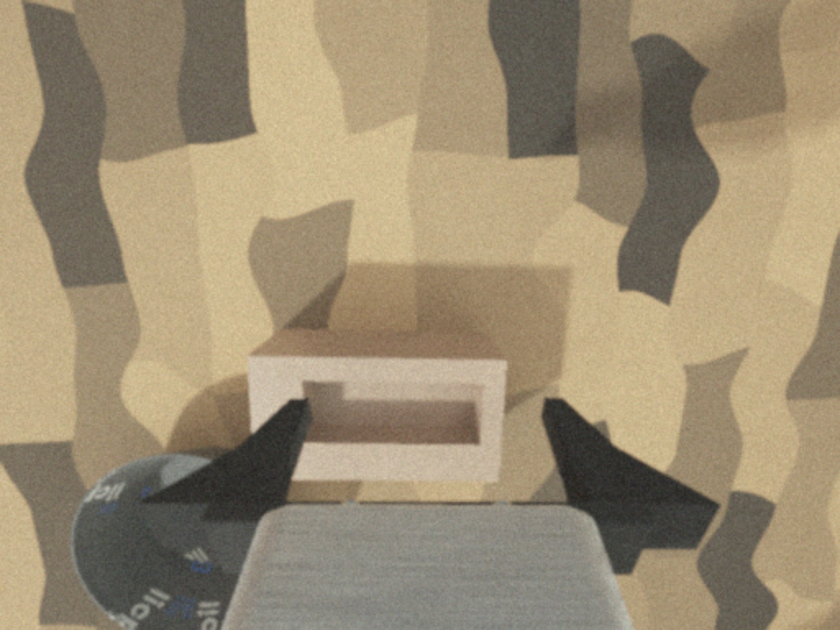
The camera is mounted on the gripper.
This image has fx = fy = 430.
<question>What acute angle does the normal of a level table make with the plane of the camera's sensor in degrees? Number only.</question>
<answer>79</answer>
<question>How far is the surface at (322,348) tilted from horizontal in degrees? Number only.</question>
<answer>89</answer>
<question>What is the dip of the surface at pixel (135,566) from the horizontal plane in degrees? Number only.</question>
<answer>66</answer>
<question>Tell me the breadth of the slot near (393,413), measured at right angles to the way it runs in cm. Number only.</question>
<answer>3.6</answer>
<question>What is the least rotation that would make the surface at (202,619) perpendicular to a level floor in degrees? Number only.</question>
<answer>23</answer>
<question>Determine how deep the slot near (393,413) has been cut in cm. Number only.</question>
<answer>2.3</answer>
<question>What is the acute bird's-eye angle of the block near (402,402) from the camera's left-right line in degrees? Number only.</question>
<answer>1</answer>
